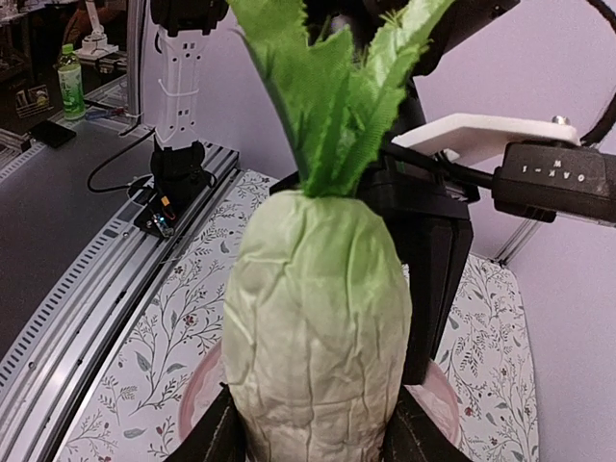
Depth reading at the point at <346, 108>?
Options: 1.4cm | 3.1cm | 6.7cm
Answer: 6.7cm
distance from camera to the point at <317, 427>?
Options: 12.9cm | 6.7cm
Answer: 6.7cm
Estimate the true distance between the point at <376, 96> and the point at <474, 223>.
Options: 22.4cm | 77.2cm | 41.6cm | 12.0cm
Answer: 77.2cm
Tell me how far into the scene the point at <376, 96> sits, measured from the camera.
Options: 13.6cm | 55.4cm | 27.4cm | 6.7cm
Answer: 6.7cm
